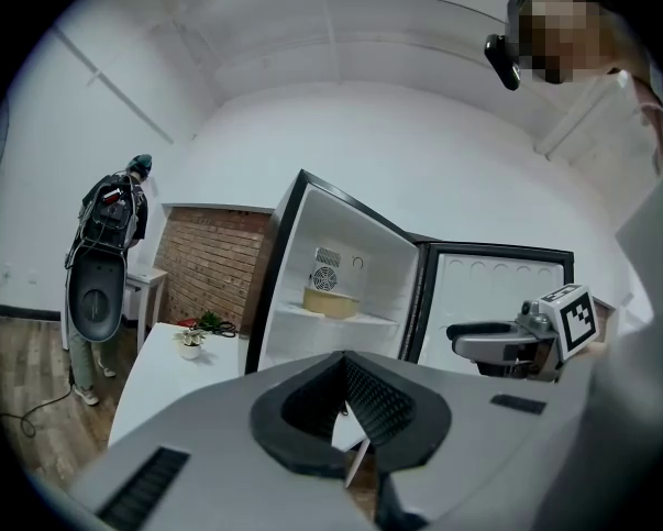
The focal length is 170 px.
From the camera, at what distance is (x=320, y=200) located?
326 mm

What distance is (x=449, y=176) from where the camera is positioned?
81.4 centimetres

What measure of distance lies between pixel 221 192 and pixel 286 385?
5.008ft

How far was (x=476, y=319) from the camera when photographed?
12.43 inches

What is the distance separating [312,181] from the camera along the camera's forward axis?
0.298m

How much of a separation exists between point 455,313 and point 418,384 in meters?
0.409

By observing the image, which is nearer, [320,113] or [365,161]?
[365,161]

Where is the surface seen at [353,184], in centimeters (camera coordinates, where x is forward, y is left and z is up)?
(92.5, -12.8, 48.8)

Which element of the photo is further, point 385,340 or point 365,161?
point 365,161

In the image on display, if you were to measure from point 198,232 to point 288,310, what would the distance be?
61.33 inches

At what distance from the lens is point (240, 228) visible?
119.1 cm

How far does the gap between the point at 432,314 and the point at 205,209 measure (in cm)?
185.6

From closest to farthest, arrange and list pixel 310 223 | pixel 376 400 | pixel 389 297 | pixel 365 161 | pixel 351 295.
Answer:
pixel 376 400, pixel 310 223, pixel 389 297, pixel 351 295, pixel 365 161

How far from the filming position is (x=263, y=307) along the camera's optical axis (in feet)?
0.843

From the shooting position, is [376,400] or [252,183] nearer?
[376,400]

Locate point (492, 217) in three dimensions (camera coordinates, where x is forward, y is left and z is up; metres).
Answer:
(0.722, -0.952, 0.291)

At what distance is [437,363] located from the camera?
0.350 m

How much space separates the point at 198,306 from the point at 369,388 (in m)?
1.570

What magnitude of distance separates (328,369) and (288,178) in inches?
46.32

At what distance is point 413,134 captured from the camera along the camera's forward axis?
91.1 centimetres

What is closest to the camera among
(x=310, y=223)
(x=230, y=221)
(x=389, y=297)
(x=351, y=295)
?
(x=310, y=223)

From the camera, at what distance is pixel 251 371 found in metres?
0.242

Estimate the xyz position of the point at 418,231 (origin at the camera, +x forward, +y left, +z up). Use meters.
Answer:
(0.806, -0.460, 0.182)
